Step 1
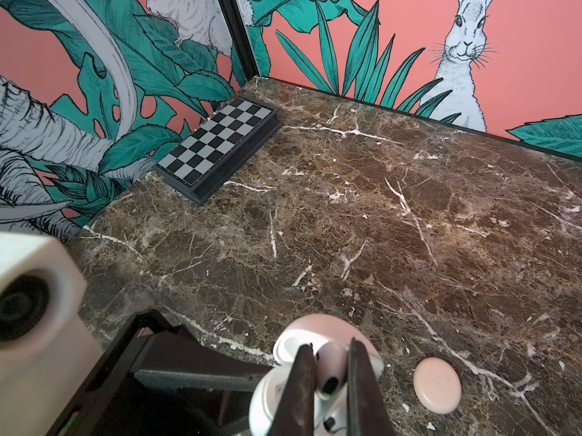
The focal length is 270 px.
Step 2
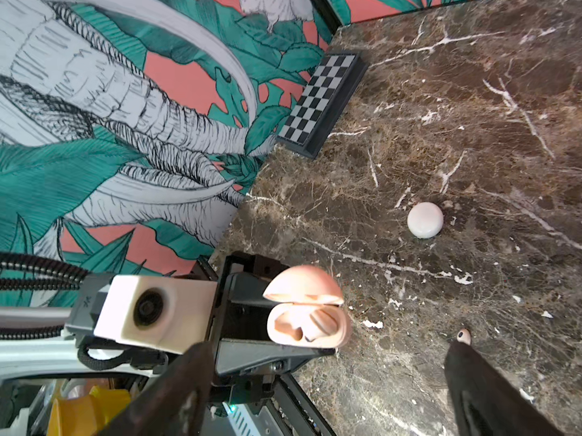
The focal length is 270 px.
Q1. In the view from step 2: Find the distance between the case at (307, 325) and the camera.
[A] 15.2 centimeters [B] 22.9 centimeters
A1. A

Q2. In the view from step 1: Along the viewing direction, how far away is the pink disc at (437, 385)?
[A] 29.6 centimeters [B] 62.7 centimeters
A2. A

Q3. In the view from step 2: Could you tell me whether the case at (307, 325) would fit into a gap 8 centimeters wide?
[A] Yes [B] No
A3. A

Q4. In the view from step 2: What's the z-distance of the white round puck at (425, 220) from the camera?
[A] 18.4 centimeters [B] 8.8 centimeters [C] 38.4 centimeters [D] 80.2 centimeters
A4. C

